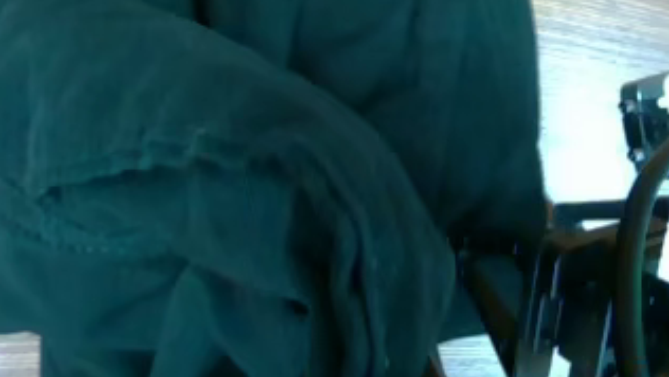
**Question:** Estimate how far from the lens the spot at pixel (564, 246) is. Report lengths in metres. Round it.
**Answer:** 0.25 m.

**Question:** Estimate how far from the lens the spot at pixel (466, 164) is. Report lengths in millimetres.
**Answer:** 323 mm.

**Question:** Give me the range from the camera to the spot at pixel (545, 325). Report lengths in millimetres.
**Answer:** 261 mm.

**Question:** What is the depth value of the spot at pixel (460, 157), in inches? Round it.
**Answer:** 13 in.

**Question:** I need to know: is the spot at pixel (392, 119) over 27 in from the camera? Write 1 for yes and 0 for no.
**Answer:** 0

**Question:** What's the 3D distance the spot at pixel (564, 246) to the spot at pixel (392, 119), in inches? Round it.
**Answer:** 4 in.

